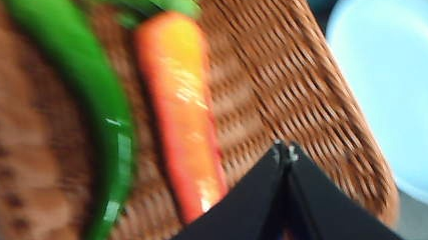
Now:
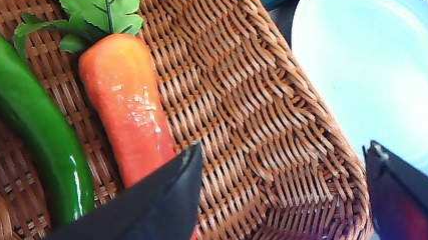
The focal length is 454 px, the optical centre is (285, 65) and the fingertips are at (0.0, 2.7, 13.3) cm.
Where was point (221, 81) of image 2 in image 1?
[258, 72]
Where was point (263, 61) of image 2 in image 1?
[302, 56]
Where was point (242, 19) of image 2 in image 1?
[286, 15]
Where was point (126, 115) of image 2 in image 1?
[174, 87]
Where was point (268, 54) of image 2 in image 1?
[307, 50]
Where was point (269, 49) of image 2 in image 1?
[309, 45]
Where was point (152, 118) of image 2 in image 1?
[197, 94]
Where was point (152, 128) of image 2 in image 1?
[197, 103]
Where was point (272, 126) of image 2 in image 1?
[303, 119]
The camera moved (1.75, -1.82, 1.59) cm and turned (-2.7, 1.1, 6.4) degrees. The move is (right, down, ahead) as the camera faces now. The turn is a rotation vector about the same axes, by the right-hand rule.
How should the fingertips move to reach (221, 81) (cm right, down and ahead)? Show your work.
Same point in image 1: (258, 72)
Lens distortion: small
Without the rotation = (258, 72) rotated by (2.7, -1.1, -6.4) degrees = (249, 54)
Parallax in x = 249 - 221 = 28 px
Pixels from centre = 249 - 285 = -36 px
Depth = (focal length * move right - pixels from centre * move ahead) / parallax = (454 * 1.75 - (-36) * 1.59) / 28 = (794.5 - (-57.24)) / 28 = 851.74 / 28 = 30.4 cm
Right of the camera = (x - centre x) * depth / focal length = (221 - 285) * 30.4 / 454 = -4.3 cm
Down from the camera = (y - centre y) * depth / focal length = (81 - 65) * 30.4 / 454 = 1.1 cm
Offset = (right, down, depth) - fingertips = (-4.3, 1.1, 30.4) - (0.0, 2.7, 13.3) = (-4.3, -1.6, 17.1) cm
Would closing now pinch that exact spot? no
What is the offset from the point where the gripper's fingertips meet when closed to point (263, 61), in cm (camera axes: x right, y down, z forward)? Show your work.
Same point in image 1: (302, 56)
Lens distortion: small
Without the rotation = (302, 56) rotated by (2.7, -1.1, -6.4) degrees = (291, 33)
Parallax in x = 291 - 263 = 28 px
Pixels from centre = 291 - 285 = 6 px
Depth = (focal length * move right - pixels from centre * move ahead) / parallax = (454 * 1.75 - 6 * 1.59) / 28 = (794.5 - 9.54) / 28 = 784.96 / 28 = 28.0 cm
Right of the camera = (x - centre x) * depth / focal length = (263 - 285) * 28.0 / 454 = -1.4 cm
Down from the camera = (y - centre y) * depth / focal length = (61 - 65) * 28.0 / 454 = -0.2 cm
Offset = (right, down, depth) - fingertips = (-1.4, -0.2, 28.0) - (0.0, 2.7, 13.3) = (-1.4, -2.9, 14.7) cm
Would closing now pinch that exact spot? no
